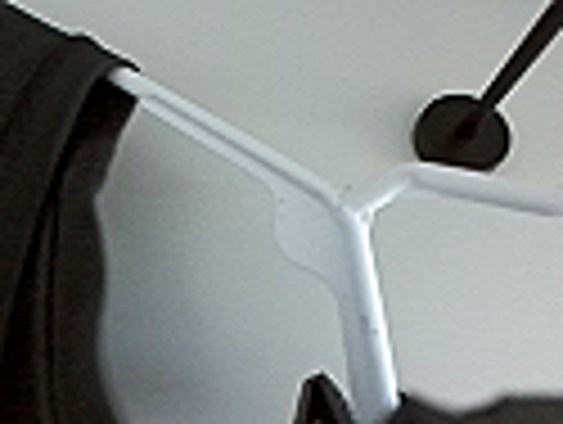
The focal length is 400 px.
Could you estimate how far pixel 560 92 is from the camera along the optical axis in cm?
21.3

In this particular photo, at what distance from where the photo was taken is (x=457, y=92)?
207 millimetres

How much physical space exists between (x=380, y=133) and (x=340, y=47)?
52mm

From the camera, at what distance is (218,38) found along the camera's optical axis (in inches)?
8.28

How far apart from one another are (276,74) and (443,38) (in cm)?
9.1

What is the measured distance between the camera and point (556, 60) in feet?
0.72

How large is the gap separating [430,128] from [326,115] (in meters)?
0.05

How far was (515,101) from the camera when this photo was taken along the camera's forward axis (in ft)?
0.69

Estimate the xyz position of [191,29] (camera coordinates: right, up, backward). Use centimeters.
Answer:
(-4.7, 9.5, -21.2)

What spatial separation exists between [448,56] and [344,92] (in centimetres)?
5.8

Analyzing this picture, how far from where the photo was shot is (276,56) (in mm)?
211

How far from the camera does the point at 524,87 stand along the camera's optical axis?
0.21 meters

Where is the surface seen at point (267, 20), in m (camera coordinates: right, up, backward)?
(-0.007, 0.101, -0.216)

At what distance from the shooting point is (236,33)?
21.2 centimetres

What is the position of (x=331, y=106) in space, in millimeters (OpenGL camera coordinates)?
(25, 53, -206)

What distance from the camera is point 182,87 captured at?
204 millimetres

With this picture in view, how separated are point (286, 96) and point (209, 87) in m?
0.04
